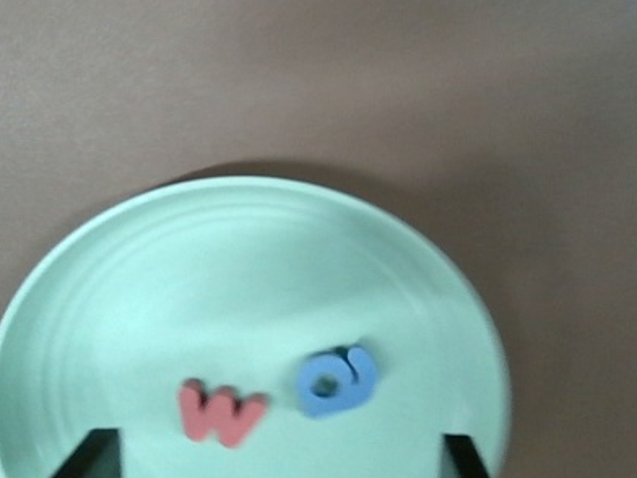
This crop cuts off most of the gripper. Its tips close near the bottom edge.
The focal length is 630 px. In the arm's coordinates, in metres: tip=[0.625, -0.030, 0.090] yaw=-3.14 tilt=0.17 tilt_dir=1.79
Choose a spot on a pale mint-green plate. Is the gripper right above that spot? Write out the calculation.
Pale mint-green plate: at (213, 280)
Where the gripper would land: (287, 329)
Error right in the image ~ -0.028 m
Error up in the image ~ 0.023 m
Image right, in the arm's axes = (cos(yaw), sin(yaw)) = (cos(-3.14), sin(-3.14)) = (-1.000, -0.002)
Image up, in the arm's axes = (-sin(yaw), cos(yaw)) = (0.002, -1.000)
Move = error right * image right + error up * image up = -0.028 * (-1.000, -0.002) + 0.023 * (0.002, -1.000) = (0.028, -0.023) m
Goal = tip + move = (0.625, -0.030) + (0.028, -0.023) = (0.653, -0.053) m
Distance to move = sqrt(0.028**2 + (-0.023)**2) = 0.036 m
Lined up (within 0.02 m)? 0.036 >= 0.02, so no
